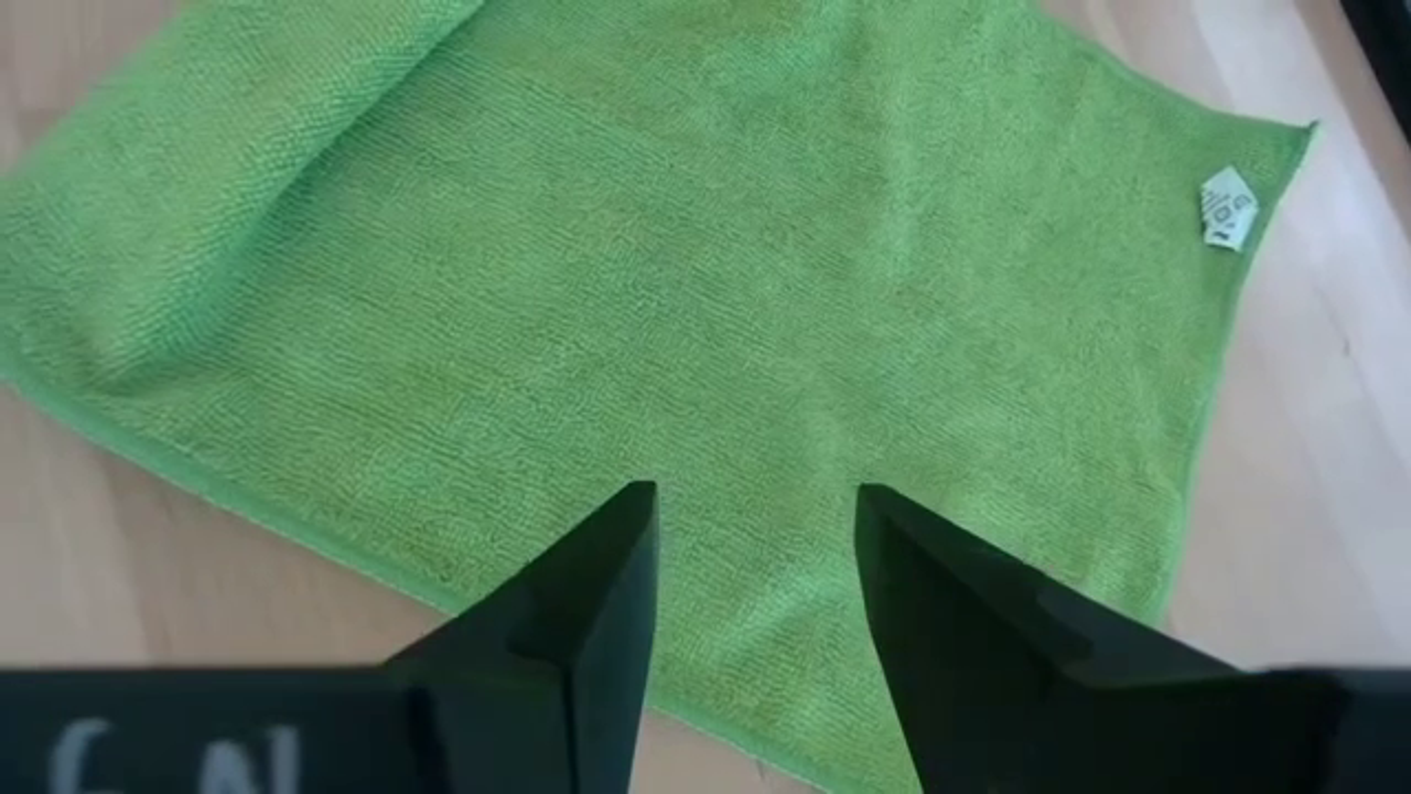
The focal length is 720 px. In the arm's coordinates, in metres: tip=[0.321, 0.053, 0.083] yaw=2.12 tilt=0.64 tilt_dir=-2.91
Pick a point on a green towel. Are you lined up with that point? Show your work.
Green towel: at (464, 261)
Where the gripper would land if lowered straight down: (663, 541)
Offset right in the picture ≈ -0.059 m
Offset up in the picture ≈ 0.076 m
Picture right, in the arm's axes = (cos(yaw), sin(yaw)) = (cos(2.12), sin(2.12)) = (-0.522, 0.853)
Picture up, in the arm's axes = (-sin(yaw), cos(yaw)) = (-0.853, -0.522)
Move = offset right · picture right + offset up · picture up = -0.059 · (-0.522, 0.853) + 0.076 · (-0.853, -0.522) = (-0.034, -0.090) m
Goal = tip + move = (0.321, 0.053) + (-0.034, -0.090) = (0.287, -0.037) m
Distance to move = √((-0.034)² + (-0.090)²) = 0.096 m
Lined up (within 0.02 m)? 0.096 ≥ 0.02, so no
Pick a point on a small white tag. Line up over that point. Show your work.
Small white tag: at (1226, 197)
Where the gripper would land if lowered straight down: (663, 541)
Offset right in the picture ≈ 0.233 m
Offset up in the picture ≈ 0.141 m
Picture right, in the arm's axes = (cos(yaw), sin(yaw)) = (cos(2.12), sin(2.12)) = (-0.522, 0.853)
Picture up, in the arm's axes = (-sin(yaw), cos(yaw)) = (-0.853, -0.522)
Move = offset right · picture right + offset up · picture up = 0.233 · (-0.522, 0.853) + 0.141 · (-0.853, -0.522) = (-0.242, 0.125) m
Goal = tip + move = (0.321, 0.053) + (-0.242, 0.125) = (0.079, 0.178) m
Distance to move = √((-0.242)² + 0.125²) = 0.272 m
Lined up before the move (within 0.02 m)? 0.272 ≥ 0.02, so no
